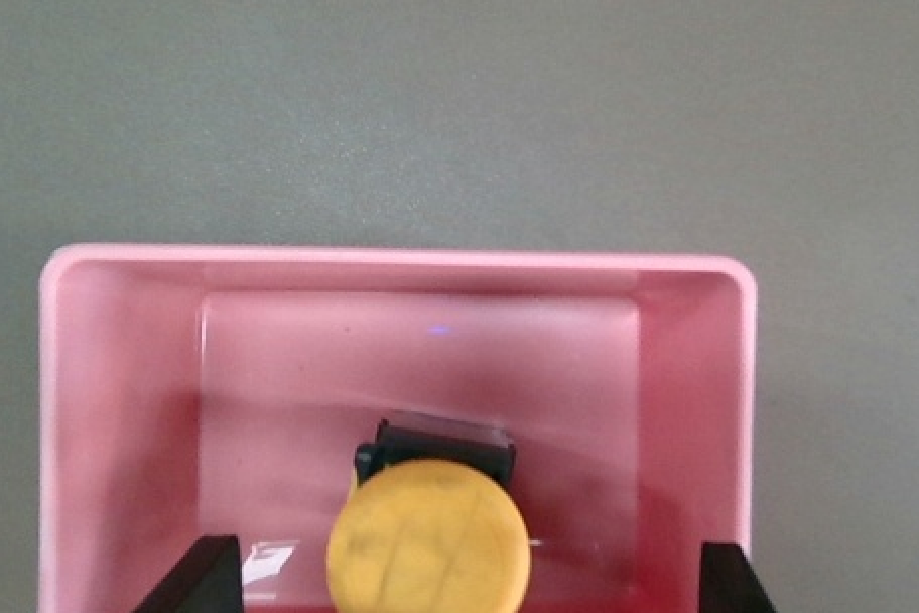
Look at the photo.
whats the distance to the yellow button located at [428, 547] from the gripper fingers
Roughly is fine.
About 2 centimeters.
